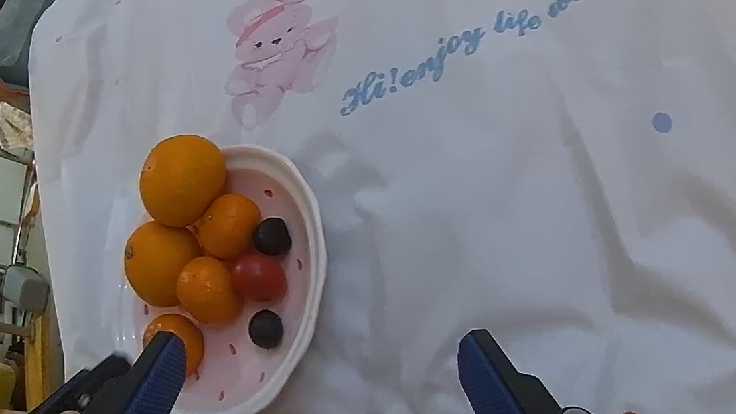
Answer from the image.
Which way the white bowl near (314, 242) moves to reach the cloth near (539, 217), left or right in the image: right.
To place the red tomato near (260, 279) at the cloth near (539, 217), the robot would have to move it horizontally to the right in the image.
